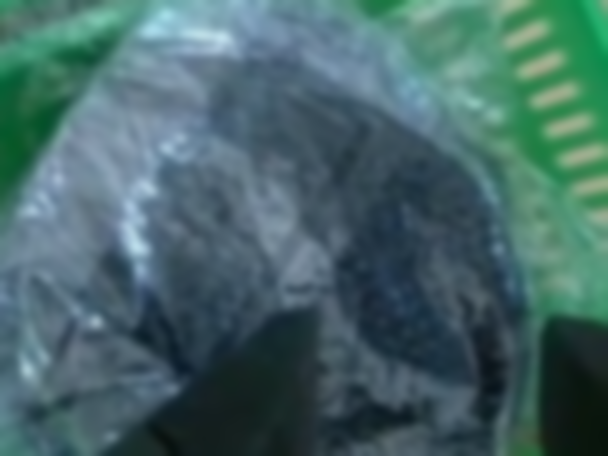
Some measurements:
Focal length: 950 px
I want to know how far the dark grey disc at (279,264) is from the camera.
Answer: 14.2 centimetres.
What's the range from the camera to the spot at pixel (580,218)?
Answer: 17.6 centimetres.
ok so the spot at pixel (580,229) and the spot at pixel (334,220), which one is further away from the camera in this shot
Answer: The spot at pixel (580,229).
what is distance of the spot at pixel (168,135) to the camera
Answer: 14.0 centimetres.
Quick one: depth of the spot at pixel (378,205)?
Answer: 14.9 centimetres.
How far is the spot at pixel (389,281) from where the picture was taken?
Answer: 14.8 centimetres.
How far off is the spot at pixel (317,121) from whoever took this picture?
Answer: 14.7 centimetres.
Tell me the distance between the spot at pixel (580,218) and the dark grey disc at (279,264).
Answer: 6.5 centimetres.
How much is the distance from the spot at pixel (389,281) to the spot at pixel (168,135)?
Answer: 4.1 centimetres.
